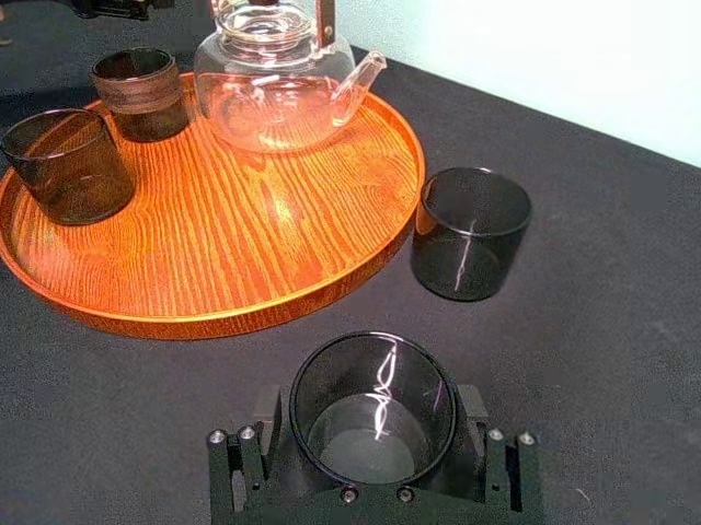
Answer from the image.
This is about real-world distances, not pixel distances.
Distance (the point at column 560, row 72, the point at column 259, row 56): 29 cm.
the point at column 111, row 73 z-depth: 39 cm.
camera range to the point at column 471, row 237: 24 cm.
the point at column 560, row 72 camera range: 41 cm.
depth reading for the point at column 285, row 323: 26 cm.
